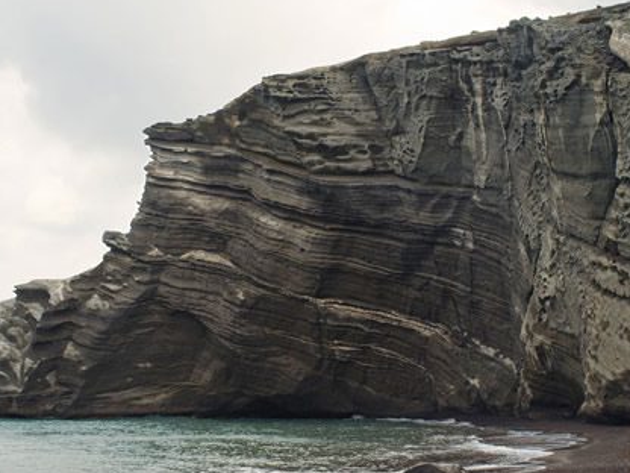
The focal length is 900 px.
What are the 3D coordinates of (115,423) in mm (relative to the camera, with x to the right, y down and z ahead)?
(-9703, 9120, 42946)

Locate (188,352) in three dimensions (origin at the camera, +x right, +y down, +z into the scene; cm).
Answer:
(-661, 605, 4639)

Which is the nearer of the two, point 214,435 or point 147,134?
point 214,435

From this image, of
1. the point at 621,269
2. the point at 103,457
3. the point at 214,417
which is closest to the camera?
the point at 103,457

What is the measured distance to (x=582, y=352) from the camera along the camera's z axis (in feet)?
106

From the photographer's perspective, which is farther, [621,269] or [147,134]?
[147,134]

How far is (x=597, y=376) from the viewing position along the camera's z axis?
30870 millimetres

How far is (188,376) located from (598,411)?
73.7 feet

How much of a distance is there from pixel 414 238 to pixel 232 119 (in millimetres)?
11164

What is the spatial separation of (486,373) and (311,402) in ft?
32.9

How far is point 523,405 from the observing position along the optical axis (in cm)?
3739

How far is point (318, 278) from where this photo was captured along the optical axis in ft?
139

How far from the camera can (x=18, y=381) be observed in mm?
49404

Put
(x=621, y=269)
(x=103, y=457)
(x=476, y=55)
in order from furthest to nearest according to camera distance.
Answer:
1. (x=476, y=55)
2. (x=621, y=269)
3. (x=103, y=457)

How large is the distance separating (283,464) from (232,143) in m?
26.0

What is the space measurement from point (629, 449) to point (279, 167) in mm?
25848

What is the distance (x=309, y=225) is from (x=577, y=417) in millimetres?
14988

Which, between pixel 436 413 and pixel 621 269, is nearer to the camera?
pixel 621 269

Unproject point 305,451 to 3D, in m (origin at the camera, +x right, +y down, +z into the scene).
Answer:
(-0.29, 6.10, 25.45)

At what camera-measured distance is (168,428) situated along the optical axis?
1495 inches

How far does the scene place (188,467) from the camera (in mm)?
21168

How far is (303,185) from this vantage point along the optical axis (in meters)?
43.1

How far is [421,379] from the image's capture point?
1651 inches
